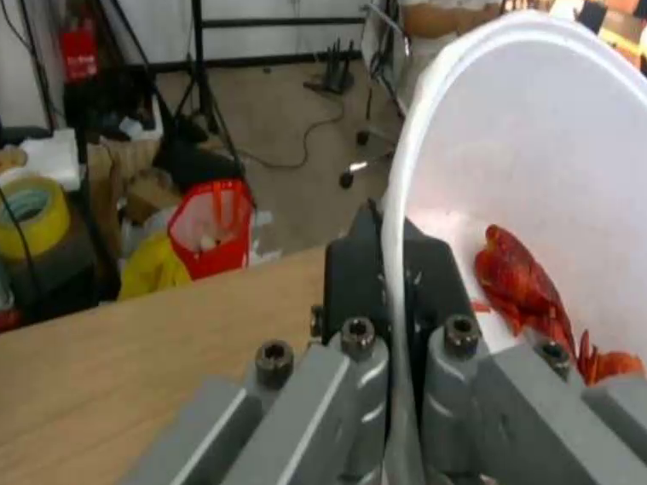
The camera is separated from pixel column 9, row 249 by 76.8cm.
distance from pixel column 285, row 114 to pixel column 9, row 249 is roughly 201.4cm
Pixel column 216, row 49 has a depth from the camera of 277.7cm.
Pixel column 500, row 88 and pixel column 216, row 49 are 285.9cm apart.
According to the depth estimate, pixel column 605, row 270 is 21.6cm from the camera.
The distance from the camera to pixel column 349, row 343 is 9.3cm.
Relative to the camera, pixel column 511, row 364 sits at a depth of 8.0cm.
